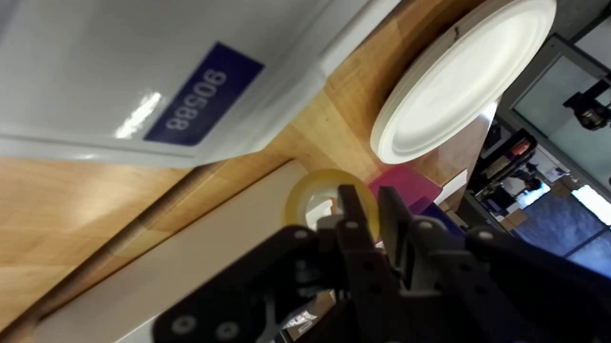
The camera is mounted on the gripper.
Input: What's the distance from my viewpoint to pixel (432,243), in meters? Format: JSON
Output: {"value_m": 0.115}
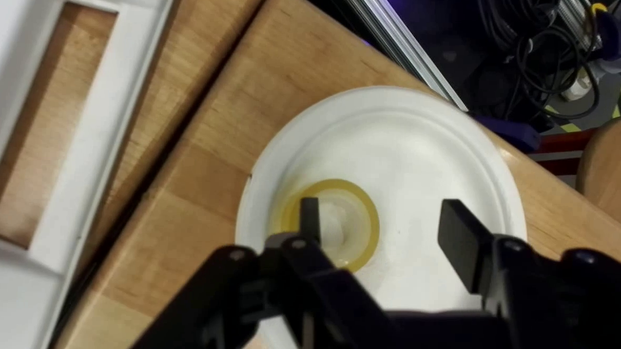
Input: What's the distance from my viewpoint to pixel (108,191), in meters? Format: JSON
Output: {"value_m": 0.172}
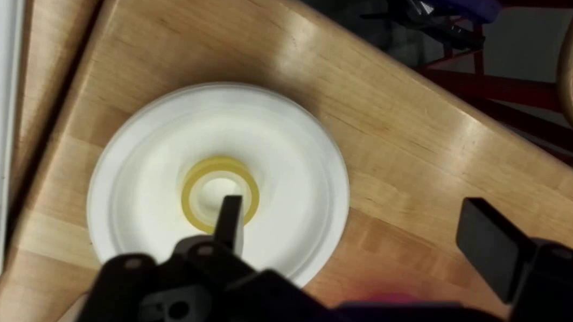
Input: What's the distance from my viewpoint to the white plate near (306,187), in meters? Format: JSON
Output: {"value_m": 0.253}
